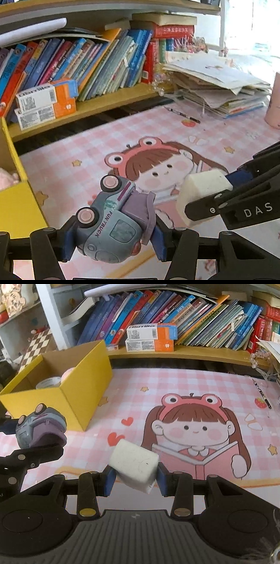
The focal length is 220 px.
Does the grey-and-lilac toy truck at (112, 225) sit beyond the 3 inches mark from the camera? Yes
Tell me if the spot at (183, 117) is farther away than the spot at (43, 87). Yes
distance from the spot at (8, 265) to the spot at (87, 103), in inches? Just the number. 20.9
